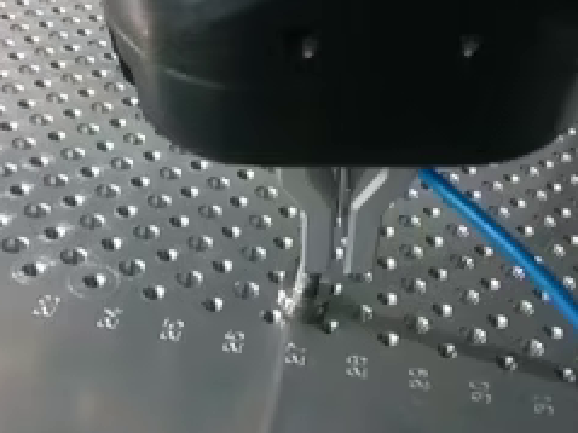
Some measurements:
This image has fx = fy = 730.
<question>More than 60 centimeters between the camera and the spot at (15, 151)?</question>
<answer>no</answer>
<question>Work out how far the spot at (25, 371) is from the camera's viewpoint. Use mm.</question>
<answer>That's 210 millimeters.</answer>
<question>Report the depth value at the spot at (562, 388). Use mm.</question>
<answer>I'd estimate 242 millimeters.</answer>
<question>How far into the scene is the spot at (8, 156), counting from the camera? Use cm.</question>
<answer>Depth: 29.0 centimeters.</answer>
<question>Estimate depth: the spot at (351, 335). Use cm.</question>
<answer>24.4 centimeters from the camera.</answer>
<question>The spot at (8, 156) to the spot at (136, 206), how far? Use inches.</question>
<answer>Looks like 2.3 inches.</answer>
